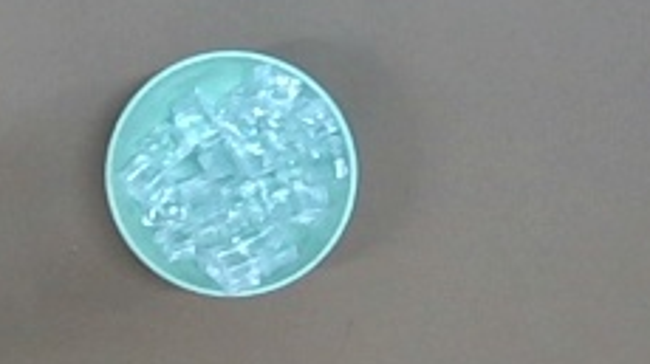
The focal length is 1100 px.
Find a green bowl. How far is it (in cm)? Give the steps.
Position in the image: (210, 71)
Opposite edges: (105, 174), (357, 174)
Span in pixels = 357 - 105 = 252 px
Physical span: about 13.5 cm
Distance = focal length * physical span / span in pixels = 1100 * 13.5 / 252 = 58.9 cm
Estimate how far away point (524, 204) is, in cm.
63.2
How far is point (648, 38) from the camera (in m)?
0.617
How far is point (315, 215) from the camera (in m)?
0.588
